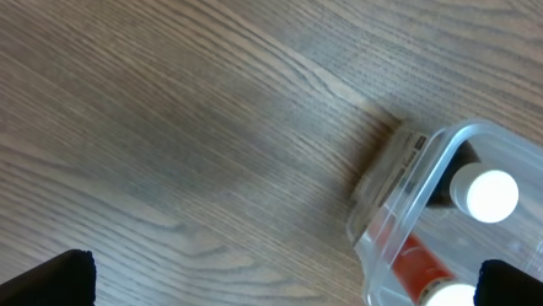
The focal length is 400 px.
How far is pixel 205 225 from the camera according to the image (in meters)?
0.32

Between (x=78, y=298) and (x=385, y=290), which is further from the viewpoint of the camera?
(x=385, y=290)

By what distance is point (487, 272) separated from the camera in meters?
0.09

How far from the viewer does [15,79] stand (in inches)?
11.42

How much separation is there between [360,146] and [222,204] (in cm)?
11.9

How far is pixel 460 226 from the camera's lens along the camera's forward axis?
1.114 feet

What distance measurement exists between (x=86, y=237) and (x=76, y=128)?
0.282 feet

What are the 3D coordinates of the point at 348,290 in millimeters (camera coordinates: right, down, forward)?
(66, 117, 344)

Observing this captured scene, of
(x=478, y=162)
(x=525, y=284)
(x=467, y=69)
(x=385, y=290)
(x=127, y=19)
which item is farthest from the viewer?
(x=467, y=69)

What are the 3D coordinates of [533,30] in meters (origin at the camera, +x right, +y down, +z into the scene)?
(0.214, -0.100, 0.311)

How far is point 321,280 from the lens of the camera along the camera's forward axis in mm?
340

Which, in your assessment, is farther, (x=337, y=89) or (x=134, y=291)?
(x=134, y=291)

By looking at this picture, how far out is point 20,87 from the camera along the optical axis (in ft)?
0.96

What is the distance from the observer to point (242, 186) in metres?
0.32

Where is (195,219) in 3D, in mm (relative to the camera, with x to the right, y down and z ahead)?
(-59, 52, 321)

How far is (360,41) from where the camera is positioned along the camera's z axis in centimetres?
30.2

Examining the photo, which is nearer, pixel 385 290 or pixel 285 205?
pixel 385 290

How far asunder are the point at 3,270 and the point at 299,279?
23.2 cm

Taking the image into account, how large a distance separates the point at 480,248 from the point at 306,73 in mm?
217

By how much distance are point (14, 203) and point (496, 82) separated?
15.40 inches

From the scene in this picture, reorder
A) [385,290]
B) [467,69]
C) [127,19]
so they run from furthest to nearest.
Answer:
1. [467,69]
2. [127,19]
3. [385,290]

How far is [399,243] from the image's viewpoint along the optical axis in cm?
23.1

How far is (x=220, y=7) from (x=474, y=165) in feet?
0.66
